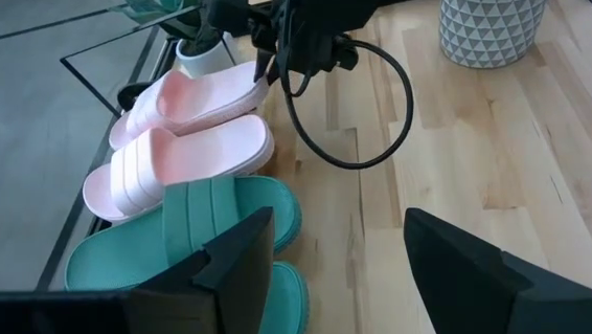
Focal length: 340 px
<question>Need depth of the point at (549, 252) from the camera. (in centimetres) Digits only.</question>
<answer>33.7</answer>
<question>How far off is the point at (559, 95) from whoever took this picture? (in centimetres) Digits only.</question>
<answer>42.8</answer>
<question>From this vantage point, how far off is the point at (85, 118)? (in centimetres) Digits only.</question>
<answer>221.7</answer>
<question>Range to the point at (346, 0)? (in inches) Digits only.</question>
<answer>10.7</answer>
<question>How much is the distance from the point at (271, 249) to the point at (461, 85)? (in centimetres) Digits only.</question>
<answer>47.8</answer>
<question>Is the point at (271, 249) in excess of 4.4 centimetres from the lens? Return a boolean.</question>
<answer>True</answer>
